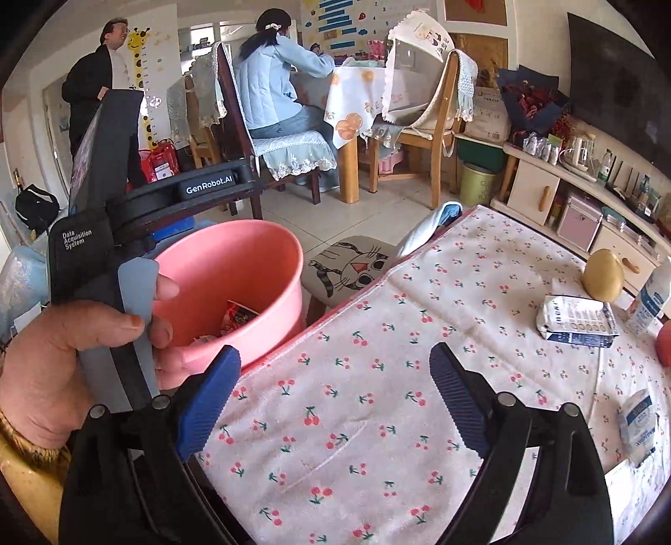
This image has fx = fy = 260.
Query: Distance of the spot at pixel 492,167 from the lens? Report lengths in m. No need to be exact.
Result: About 1.17 m
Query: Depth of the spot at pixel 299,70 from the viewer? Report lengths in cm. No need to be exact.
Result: About 98 cm
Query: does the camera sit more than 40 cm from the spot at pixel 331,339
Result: No
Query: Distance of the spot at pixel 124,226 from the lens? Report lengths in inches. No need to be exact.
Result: About 4 in
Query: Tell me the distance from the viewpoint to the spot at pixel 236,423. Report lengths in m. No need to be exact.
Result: About 0.18 m
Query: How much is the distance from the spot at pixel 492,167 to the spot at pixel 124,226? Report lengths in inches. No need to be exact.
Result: About 62 in
